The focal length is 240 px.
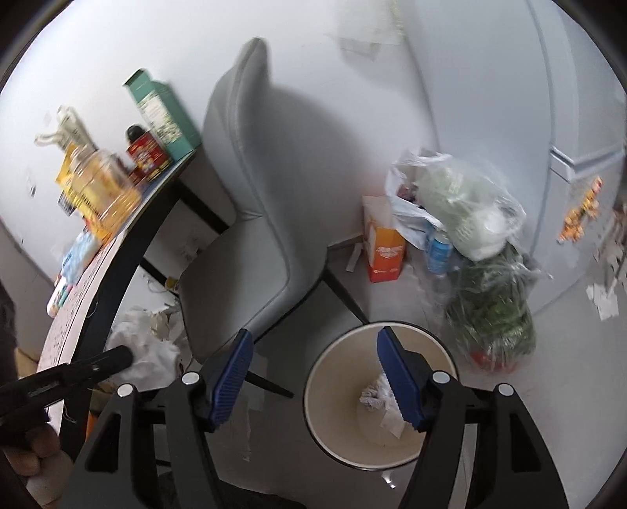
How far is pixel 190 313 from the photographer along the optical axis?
59.7 cm

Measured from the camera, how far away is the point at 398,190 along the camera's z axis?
2.115ft

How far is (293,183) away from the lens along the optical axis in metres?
0.448

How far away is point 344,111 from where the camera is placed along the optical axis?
2.095 ft

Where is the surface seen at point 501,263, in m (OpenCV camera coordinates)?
(0.410, -0.012, 0.407)

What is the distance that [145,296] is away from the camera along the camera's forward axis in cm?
119.6

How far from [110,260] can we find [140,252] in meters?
0.169

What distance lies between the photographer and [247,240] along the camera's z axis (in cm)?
68.0

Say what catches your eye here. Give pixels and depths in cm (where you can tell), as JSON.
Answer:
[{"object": "grey chair", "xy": [251, 219], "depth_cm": 75.6}, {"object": "tissue", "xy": [151, 352]}, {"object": "bin", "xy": [333, 392], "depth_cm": 41.0}, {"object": "orange carton", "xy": [384, 251], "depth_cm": 79.0}]

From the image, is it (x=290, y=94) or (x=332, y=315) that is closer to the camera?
(x=290, y=94)

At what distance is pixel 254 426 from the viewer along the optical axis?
760 mm

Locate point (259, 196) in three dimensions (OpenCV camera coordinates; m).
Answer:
(-0.088, -0.117, 0.372)

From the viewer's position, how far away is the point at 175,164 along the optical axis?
0.572m

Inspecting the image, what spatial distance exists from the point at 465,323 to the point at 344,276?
0.564 meters

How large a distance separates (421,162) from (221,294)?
0.627 m

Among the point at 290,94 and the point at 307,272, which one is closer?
the point at 307,272

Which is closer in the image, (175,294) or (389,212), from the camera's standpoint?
(389,212)

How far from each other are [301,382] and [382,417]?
15.98 inches
